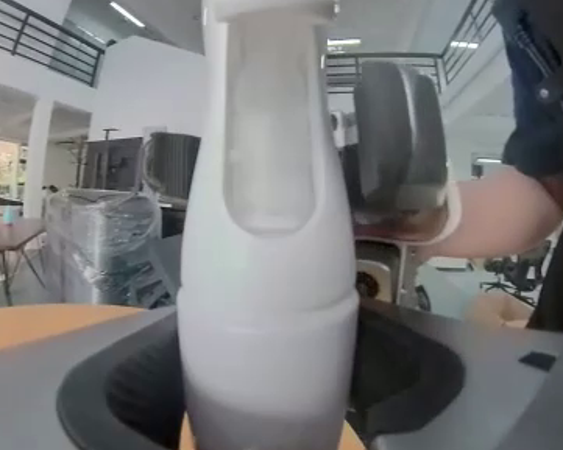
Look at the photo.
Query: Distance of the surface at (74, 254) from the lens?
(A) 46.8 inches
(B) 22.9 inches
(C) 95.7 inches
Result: (A) 46.8 inches
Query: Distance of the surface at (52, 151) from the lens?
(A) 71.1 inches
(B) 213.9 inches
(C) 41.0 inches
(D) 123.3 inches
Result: (B) 213.9 inches
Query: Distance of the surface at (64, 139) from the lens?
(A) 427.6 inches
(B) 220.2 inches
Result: (B) 220.2 inches
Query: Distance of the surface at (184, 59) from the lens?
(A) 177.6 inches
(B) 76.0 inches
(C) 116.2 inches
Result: (C) 116.2 inches
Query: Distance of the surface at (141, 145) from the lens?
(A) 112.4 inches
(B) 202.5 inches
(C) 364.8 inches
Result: (A) 112.4 inches
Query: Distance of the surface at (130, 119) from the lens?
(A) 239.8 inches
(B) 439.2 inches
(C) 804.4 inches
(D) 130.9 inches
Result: (D) 130.9 inches
